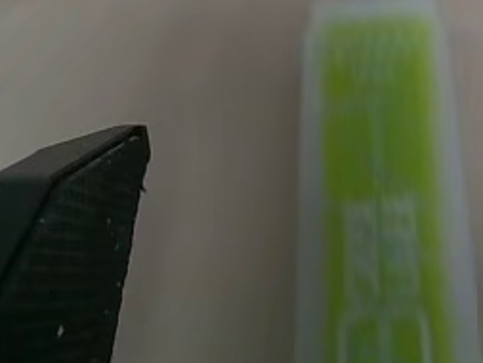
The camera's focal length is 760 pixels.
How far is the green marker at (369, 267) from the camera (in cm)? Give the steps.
Actual size ≈ 2.3 cm
Edges: (296, 267), (474, 267)
Size in pixels = 474 − 296 = 178 px
Depth = focal length × actual size ÷ size in pixels = 760 × 2.3 ÷ 178 = 9.8 cm
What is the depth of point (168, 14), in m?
0.142
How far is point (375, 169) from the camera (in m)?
0.104
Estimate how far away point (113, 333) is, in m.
0.084
